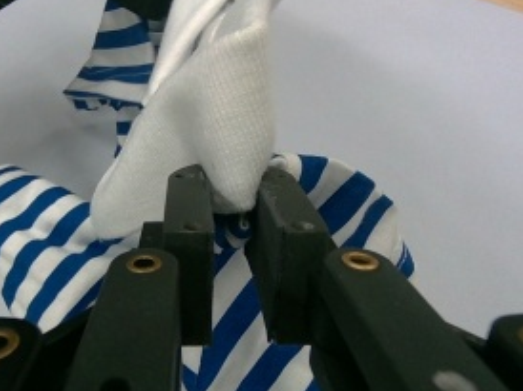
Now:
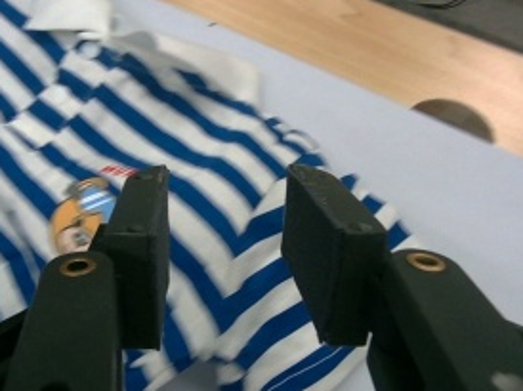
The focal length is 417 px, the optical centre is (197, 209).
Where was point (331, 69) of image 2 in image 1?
out of view
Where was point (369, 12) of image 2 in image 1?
out of view
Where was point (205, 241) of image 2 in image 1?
out of view
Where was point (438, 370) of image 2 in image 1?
on the gripper
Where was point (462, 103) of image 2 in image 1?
out of view
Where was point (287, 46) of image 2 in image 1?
out of view
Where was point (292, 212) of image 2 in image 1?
on the gripper
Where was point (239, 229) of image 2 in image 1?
out of view
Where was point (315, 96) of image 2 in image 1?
out of view
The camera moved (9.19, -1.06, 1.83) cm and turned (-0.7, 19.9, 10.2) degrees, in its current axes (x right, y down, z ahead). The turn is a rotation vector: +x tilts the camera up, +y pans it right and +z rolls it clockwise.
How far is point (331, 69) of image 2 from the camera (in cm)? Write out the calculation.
Same point in image 1: out of view, so can't triangulate
Estimated depth ≈ 27.1 cm
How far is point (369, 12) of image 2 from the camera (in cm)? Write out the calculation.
Same point in image 1: out of view, so can't triangulate
Estimated depth ≈ 29.5 cm
